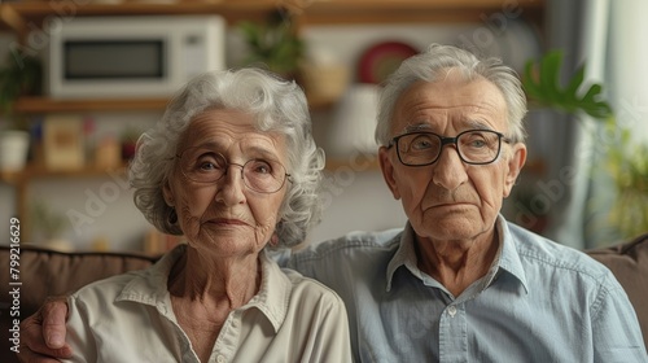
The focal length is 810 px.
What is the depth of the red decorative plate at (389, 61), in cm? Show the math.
Opposite edges: (357, 82), (403, 42)
Real size ≈ 29.5 cm
Size in the image = √((403 - 357)² + (82 - 42)²) = 61 px
Distance from the camera = focal length × real size / size in the image = 810 × 29.5 / 61 = 391.7 cm
